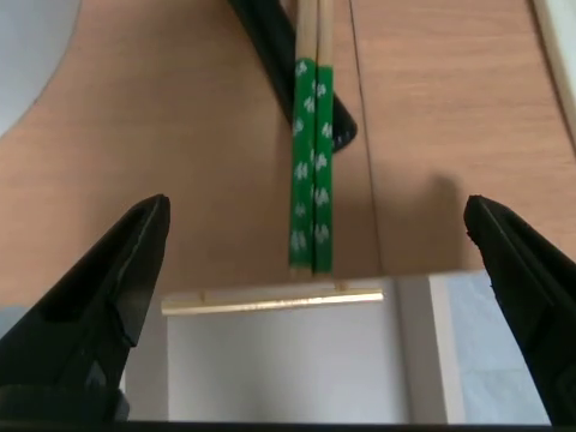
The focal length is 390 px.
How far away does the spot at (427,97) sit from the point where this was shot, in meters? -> roughly 0.161 meters
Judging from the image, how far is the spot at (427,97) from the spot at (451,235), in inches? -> roughly 2.3 inches
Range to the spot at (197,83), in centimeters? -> roughly 16.4 centimeters
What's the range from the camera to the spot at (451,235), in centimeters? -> roughly 15.1 centimeters
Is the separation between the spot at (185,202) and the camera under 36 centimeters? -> yes
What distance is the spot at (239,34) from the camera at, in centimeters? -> roughly 17.0 centimeters
